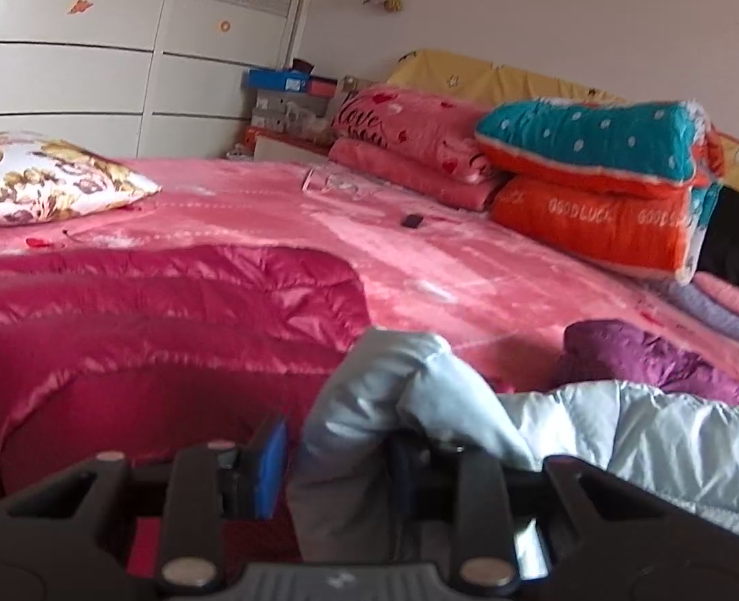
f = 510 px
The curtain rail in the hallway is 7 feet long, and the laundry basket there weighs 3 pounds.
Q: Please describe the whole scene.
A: This is a bedroom with a large bed under a pink cover, with folded, brightly coloured bedding stacked along the far side. Padded items in crimson, pale blue and purple lie near the front, where a black gripper is at work. White cabinet fronts and some storage boxes stand in the background.
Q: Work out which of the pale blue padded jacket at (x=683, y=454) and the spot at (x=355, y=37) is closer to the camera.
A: In the comparison between the pale blue padded jacket at (x=683, y=454) and the spot at (x=355, y=37), the closer to the camera is the pale blue padded jacket at (x=683, y=454).
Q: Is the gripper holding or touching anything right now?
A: Yes, it has hold of part of a pale blue-grey padded item.
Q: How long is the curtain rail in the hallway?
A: 7 feet
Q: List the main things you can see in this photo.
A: A bed, folded bedding, a patterned pillow, padded clothing, white drawers or cabinets, storage boxes and a gripper.
